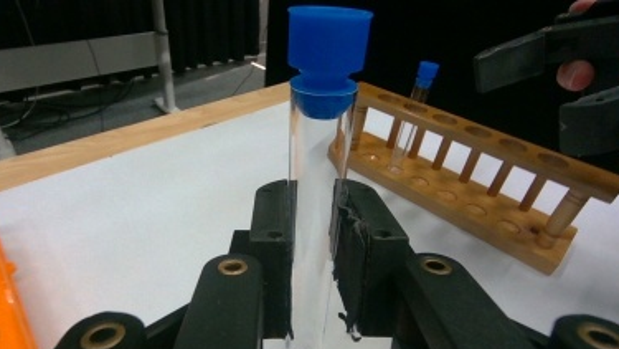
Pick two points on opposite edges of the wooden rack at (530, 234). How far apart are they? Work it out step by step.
True size ≈ 9.0 cm
Edges: (457, 225), (492, 130)
Apparent size = sqrt((492 - 457)^2 + (225 - 130)^2) = 101 px
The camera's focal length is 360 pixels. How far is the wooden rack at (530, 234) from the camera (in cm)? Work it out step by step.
Distance = focal length * true size / apparent size = 360 * 9.0 / 101 = 32.1 cm
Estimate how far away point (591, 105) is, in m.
0.164
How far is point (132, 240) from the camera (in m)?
0.298
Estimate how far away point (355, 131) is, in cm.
39.8
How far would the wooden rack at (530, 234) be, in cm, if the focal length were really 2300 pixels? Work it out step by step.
Distance = focal length * true size / apparent size = 2300 * 9.0 / 101 = 205.0 cm
